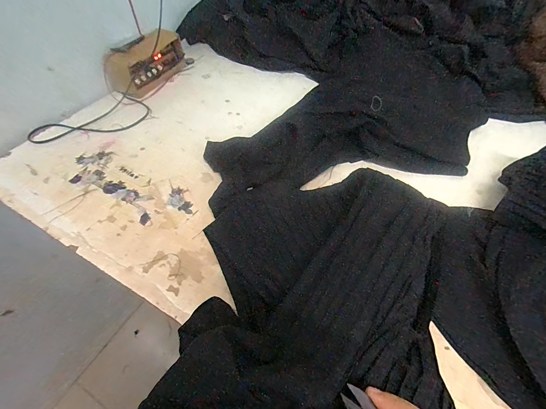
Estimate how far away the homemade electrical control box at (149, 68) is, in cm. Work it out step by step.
Edge pixels: (107, 81), (183, 49)
Physical span ≈ 20.1 cm
Span in pixels = √((183 − 107)² + (81 − 49)²) = 82 px
Focal length ≈ 260 px
Distance from the camera = focal length × physical span ÷ span in pixels = 260 × 20.1 ÷ 82 = 63.7 cm
